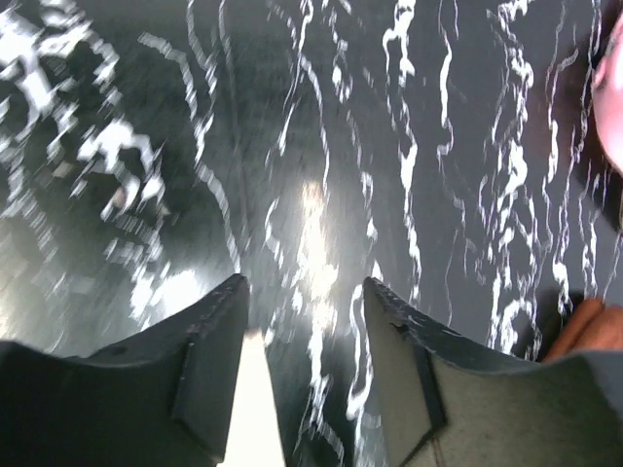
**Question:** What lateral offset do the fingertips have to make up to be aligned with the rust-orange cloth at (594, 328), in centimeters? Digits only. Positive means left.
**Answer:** -29.7

